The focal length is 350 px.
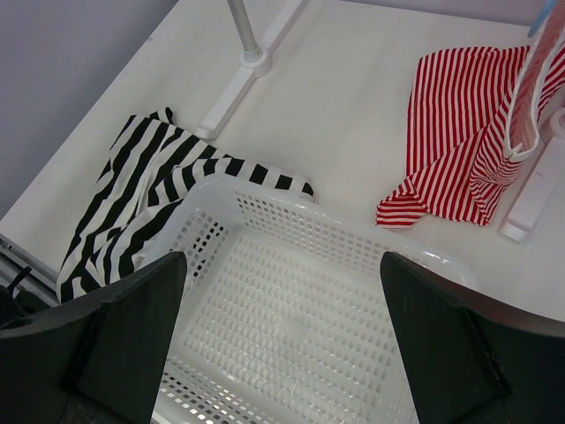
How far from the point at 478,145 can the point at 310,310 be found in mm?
319

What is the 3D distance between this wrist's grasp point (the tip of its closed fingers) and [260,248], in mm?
354

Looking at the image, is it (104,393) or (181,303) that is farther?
(181,303)

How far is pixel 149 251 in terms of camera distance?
1.379 feet

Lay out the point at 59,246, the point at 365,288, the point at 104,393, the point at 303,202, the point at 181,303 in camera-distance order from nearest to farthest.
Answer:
1. the point at 104,393
2. the point at 303,202
3. the point at 365,288
4. the point at 181,303
5. the point at 59,246

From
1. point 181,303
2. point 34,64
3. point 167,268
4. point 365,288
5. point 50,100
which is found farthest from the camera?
point 50,100

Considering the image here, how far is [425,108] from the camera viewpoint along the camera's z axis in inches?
20.67

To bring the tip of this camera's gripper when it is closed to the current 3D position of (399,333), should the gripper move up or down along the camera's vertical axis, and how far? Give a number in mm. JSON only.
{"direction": "down", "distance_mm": 24}

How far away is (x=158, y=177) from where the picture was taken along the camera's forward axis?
0.57 metres

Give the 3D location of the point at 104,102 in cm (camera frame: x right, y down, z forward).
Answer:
(-37.7, -23.5, 71.3)

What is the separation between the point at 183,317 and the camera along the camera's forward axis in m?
0.48

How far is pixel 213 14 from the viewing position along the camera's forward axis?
2.458ft

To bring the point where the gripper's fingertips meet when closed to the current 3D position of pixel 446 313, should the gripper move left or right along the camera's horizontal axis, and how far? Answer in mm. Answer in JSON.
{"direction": "right", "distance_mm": 44}

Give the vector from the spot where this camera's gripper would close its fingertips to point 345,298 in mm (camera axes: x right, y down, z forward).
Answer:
(79, 87, 298)

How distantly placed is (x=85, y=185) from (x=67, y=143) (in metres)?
0.13

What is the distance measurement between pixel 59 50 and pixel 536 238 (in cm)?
86.1

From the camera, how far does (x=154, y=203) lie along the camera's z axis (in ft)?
1.87

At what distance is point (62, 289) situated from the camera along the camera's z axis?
0.53m

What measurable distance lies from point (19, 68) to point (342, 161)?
0.60 m

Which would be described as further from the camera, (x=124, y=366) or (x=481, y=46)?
(x=481, y=46)

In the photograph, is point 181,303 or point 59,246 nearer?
point 181,303

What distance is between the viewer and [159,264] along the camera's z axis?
0.13m

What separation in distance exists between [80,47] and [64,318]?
804 mm

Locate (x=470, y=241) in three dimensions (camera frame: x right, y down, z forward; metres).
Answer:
(0.236, 0.033, 0.439)

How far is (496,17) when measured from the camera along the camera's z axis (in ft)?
1.87

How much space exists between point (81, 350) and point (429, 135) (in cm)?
52.5

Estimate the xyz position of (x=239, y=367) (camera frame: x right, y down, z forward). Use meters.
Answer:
(-0.060, 0.194, 0.442)
